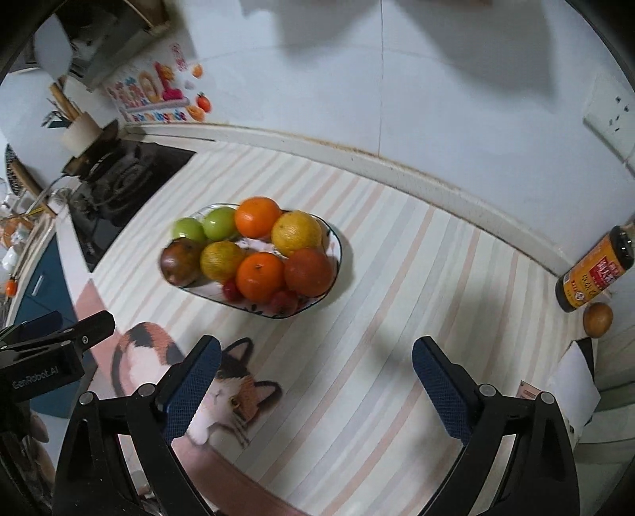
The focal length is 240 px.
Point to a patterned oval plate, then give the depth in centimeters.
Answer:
(337, 250), 30.5 centimeters

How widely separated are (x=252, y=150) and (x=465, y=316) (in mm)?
509

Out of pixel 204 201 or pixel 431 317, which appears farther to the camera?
pixel 204 201

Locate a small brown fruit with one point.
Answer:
(597,320)

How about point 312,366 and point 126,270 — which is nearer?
point 312,366

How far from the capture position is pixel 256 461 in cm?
21.6

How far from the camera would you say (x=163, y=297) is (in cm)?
33.3

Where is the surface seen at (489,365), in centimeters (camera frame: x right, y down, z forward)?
(21.9, 12.1, 23.6)

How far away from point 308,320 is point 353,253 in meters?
0.111

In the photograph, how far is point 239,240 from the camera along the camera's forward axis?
355 millimetres

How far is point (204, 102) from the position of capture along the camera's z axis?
44.4cm

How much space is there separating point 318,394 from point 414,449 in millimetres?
133

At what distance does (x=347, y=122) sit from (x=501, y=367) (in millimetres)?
421

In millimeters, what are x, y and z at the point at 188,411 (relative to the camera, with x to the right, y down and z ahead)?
(-51, 57, 77)

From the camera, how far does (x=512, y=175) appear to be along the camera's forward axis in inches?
9.28

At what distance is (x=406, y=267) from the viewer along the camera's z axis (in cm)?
31.4

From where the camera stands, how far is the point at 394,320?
283 millimetres

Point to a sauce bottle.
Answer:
(593, 274)

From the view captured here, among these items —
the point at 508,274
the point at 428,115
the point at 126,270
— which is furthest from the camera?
the point at 126,270

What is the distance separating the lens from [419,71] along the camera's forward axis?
0.671 ft

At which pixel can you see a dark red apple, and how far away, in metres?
(181, 261), 0.277 metres
